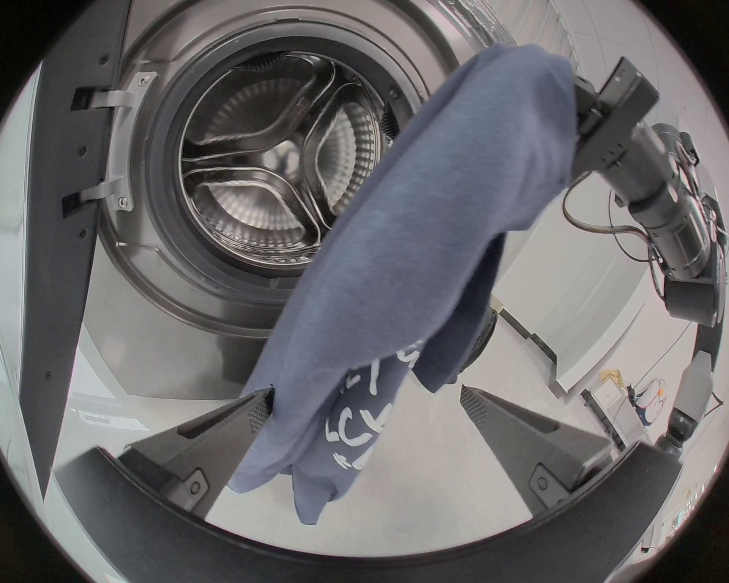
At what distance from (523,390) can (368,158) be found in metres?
1.520

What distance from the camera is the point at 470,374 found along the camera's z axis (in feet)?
2.897

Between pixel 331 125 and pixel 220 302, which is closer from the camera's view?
pixel 220 302

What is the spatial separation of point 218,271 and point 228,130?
347 mm

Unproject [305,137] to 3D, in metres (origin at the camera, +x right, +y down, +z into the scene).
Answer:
(-0.134, -0.354, 0.371)

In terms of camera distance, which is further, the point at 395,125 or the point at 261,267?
the point at 261,267

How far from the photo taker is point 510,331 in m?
1.807

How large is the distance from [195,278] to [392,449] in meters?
0.583

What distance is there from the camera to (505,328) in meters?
1.814

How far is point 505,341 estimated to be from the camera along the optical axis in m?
1.517

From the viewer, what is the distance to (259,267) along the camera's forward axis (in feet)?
0.962

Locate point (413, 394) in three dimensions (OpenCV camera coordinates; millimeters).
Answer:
(179, 368, 642)

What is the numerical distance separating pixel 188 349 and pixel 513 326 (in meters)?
2.649

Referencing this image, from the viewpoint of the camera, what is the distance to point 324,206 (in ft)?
1.668

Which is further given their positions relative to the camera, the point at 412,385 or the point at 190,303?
the point at 412,385

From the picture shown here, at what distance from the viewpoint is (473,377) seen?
0.869 meters

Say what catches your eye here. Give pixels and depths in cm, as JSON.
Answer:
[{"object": "steel drum", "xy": [257, 174], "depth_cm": 37.3}]

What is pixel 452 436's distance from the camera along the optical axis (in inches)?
21.28
